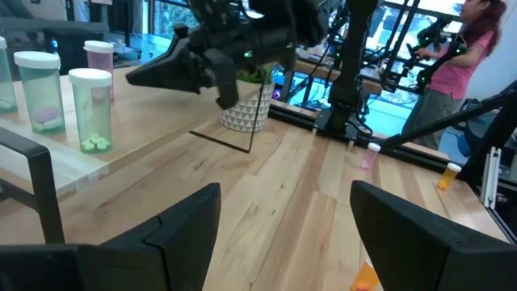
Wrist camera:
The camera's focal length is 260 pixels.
<question>In the end effector frame, what up/down move lines me up with the white cap at (94, 78)? A rough figure will do.</question>
<answer>4 cm up</answer>
<question>find the forward offset of the white cap at (94, 78) from the fingertips along the approach axis
A rough figure will do.</question>
<answer>9 cm</answer>
<question>Check: the white cap at (94, 78) lies to the left of the end effector?</question>
<answer>yes</answer>
